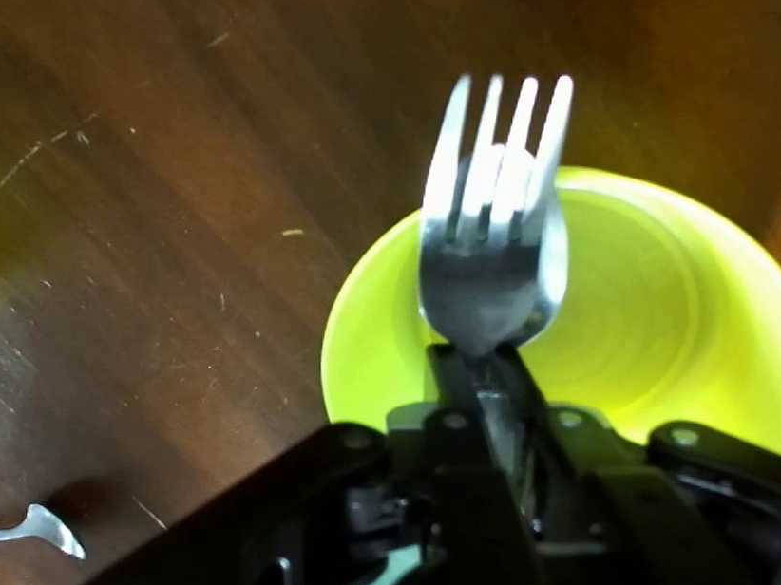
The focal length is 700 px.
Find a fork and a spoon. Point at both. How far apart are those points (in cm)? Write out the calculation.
Fork: at (481, 272), depth ~ 15.9 cm
Spoon: at (557, 254), depth ~ 16.4 cm
Difference in the image plane ~ 1.9 cm
Depth difference = 16.4 - 15.9 = 0.5 cm
Straight-line distance = sqrt(difference in the image plane**2 + depth difference**2) = sqrt(1.9**2 + 0.5**2) = 2.0 cm
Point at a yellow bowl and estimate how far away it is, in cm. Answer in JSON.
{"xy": [758, 337], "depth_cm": 17.6}
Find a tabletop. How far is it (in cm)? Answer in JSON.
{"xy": [181, 214], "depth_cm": 23.0}
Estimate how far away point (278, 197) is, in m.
0.22
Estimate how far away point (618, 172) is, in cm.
18.9
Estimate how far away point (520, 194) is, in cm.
15.7
